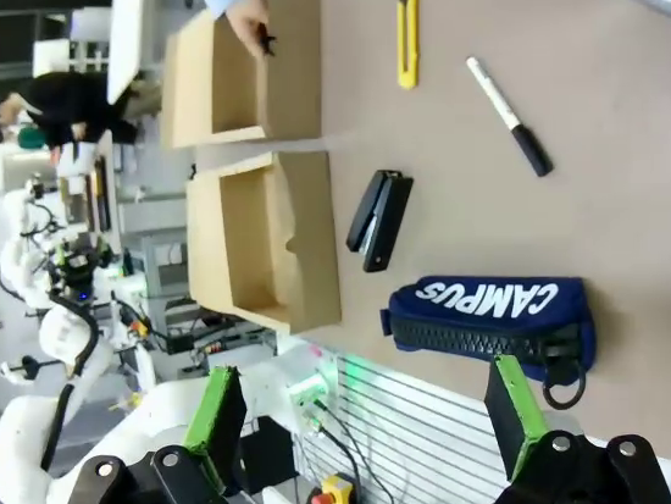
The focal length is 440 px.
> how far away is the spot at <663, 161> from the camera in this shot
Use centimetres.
27.3
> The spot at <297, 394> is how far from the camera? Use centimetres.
88.7
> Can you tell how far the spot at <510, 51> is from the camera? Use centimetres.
36.5
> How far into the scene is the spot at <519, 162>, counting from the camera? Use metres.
0.380
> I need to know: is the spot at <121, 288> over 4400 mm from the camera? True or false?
False
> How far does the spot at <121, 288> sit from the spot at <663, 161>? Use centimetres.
233.4
